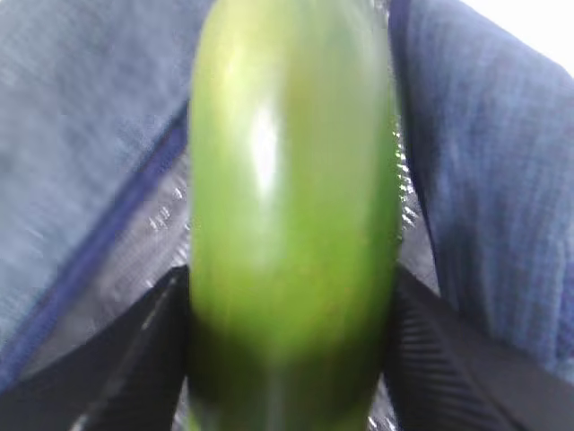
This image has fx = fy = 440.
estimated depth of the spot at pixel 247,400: 93 millimeters
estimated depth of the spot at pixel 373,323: 95 millimeters
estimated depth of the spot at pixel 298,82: 82 millimeters
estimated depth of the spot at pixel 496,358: 75 millimeters
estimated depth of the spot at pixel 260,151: 82 millimeters
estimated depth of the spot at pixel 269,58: 82 millimeters
